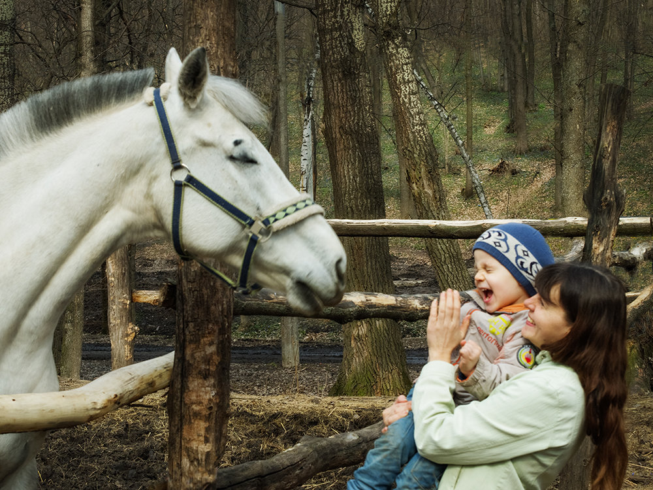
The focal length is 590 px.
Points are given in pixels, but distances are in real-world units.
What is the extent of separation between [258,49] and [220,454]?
11.7 metres

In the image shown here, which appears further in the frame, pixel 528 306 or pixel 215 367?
pixel 215 367

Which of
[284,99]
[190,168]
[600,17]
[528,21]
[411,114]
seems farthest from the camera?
[528,21]

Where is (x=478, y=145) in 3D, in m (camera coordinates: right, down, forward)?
(6.19, -4.06, 24.19)

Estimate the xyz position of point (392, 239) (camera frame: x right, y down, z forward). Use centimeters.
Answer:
(218, -18, 1947)

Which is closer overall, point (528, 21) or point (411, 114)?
point (411, 114)

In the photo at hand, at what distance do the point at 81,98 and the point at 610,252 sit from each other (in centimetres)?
296

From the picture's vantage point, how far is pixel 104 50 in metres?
7.55

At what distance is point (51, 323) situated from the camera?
2062 mm

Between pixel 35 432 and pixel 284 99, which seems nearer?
pixel 35 432

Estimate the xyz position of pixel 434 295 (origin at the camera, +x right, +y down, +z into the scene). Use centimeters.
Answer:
(75, 35, 409)

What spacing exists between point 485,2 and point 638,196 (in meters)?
13.0

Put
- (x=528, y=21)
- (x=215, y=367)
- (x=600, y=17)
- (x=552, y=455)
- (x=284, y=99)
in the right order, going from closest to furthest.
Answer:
(x=552, y=455) → (x=215, y=367) → (x=284, y=99) → (x=600, y=17) → (x=528, y=21)

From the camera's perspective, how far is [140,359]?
1175 cm

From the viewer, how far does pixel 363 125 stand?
645 centimetres

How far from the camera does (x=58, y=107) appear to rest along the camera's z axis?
2168 millimetres

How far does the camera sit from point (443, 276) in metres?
6.27

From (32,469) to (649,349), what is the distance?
511 centimetres

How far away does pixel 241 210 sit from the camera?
6.72 feet

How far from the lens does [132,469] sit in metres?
4.12

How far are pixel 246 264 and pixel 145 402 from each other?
10.4 ft

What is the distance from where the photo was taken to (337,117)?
6438mm

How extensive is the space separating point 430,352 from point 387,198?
19.3m
